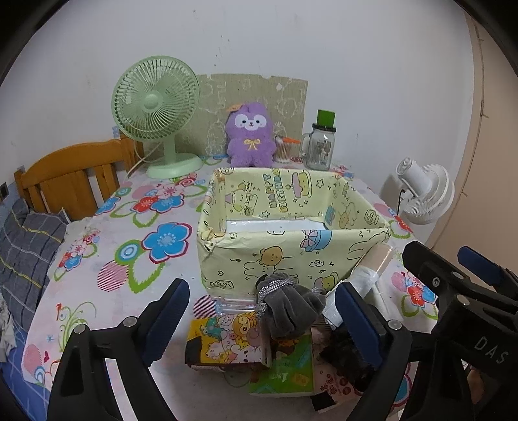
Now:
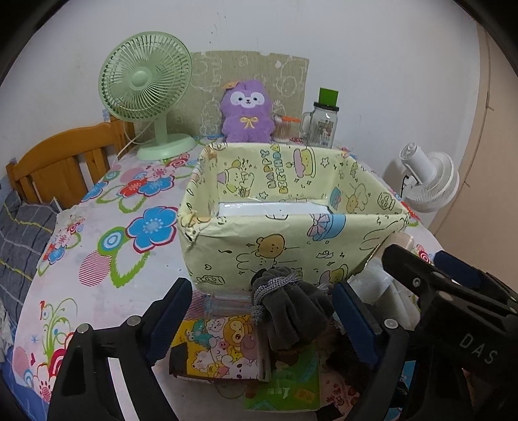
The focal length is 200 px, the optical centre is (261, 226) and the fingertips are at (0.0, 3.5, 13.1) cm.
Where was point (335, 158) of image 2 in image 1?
[329, 179]
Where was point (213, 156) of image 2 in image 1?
[222, 179]
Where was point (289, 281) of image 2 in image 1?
[285, 283]
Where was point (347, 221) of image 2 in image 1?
[333, 235]
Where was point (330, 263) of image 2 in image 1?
[322, 271]
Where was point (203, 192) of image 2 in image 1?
[214, 211]
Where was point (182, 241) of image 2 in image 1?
[200, 251]
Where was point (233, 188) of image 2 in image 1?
[239, 208]
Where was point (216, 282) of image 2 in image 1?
[226, 286]
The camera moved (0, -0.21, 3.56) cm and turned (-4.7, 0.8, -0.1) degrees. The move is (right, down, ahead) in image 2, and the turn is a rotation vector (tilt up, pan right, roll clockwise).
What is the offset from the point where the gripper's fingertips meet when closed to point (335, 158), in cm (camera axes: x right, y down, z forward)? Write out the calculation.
Same point in image 1: (329, 179)
Lens distortion: small
With the camera's turn undone = (329, 179) rotated by (4.7, -0.8, 0.1) degrees = (328, 162)
Parallax in x = 328 - 335 = -7 px, too small to triangulate
Depth ≈ 25.2 cm
Right of the camera ≈ 10.4 cm
Down from the camera ≈ -9.4 cm
Offset = (right, down, depth) - fingertips = (10.4, -9.4, 25.2) - (0.0, 3.5, 13.1) = (10.4, -12.9, 12.1) cm
Between the fingers? no
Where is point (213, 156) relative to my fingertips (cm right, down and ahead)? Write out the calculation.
Same point in image 1: (222, 179)
Lens distortion: small
With the camera's turn undone = (222, 179) rotated by (4.7, -0.8, 0.1) degrees = (218, 161)
Parallax in x = 218 - 213 = 5 px, too small to triangulate
Depth ≈ 22.6 cm
Right of the camera ≈ -5.7 cm
Down from the camera ≈ -8.4 cm
Offset = (right, down, depth) - fingertips = (-5.7, -8.4, 22.6) - (0.0, 3.5, 13.1) = (-5.7, -11.9, 9.5) cm
Between the fingers? no
